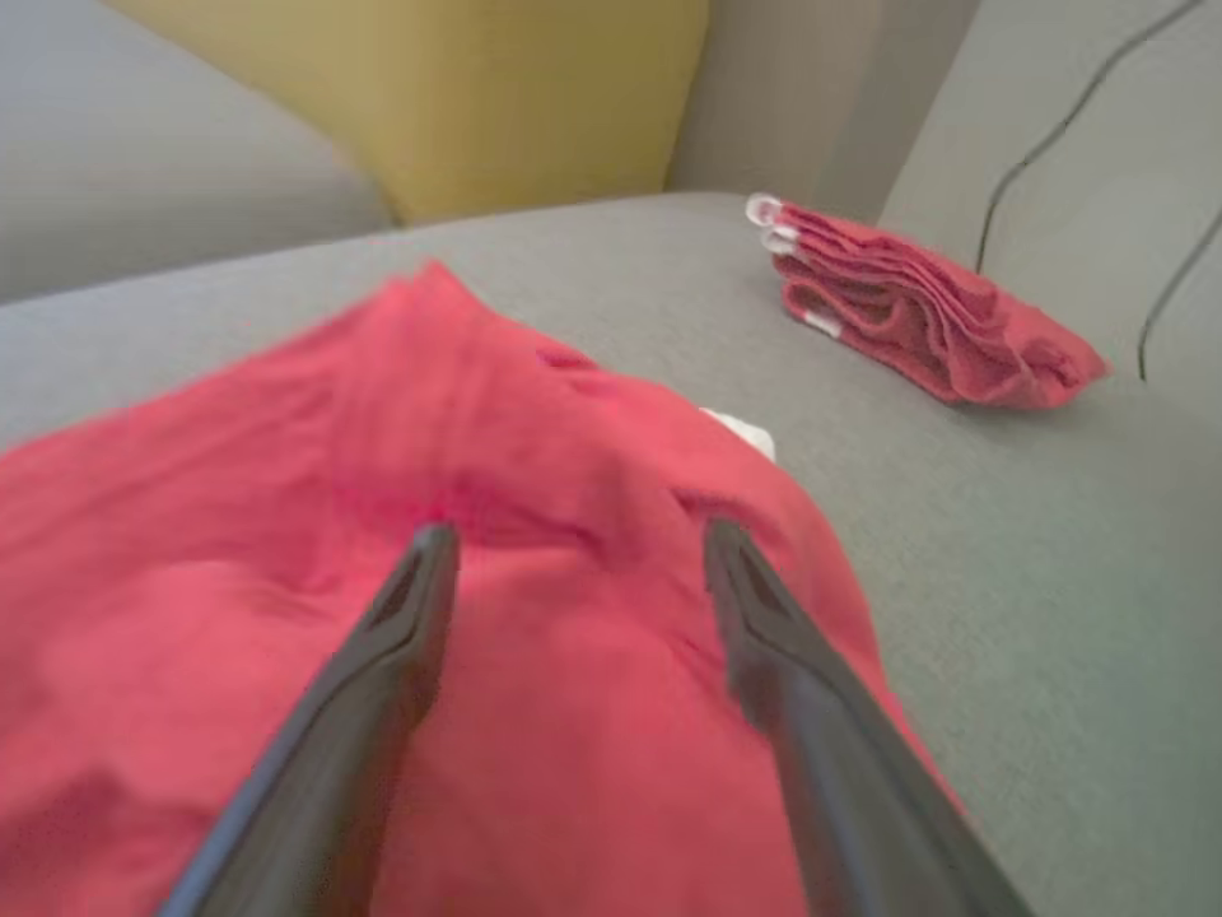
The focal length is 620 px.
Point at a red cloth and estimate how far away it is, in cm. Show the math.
Pixel: (913, 310)
Endpoints: (797, 245), (1069, 399)
Span in the image = sqrt((1069 - 797)^2 + (399 - 245)^2) = 313 px
Actual span: about 16.4 cm
Depth = focal length * actual span / span in the image = 620 * 16.4 / 313 = 32.5 cm
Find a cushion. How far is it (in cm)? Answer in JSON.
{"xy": [1060, 536], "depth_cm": 26.0}
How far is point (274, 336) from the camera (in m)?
0.246
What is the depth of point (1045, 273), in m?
0.710
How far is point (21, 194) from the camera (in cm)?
37.3
